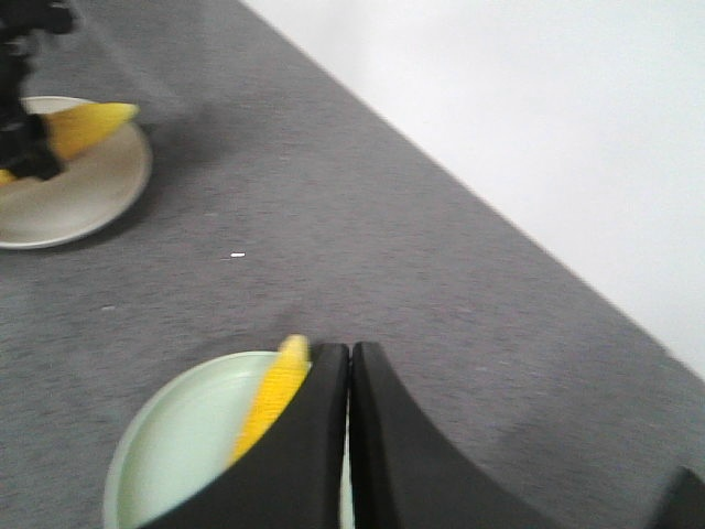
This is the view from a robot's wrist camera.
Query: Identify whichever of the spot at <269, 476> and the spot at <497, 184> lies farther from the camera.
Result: spot at <497, 184>
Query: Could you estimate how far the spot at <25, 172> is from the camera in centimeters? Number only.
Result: 48
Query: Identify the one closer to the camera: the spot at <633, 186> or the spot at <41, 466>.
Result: spot at <41, 466>
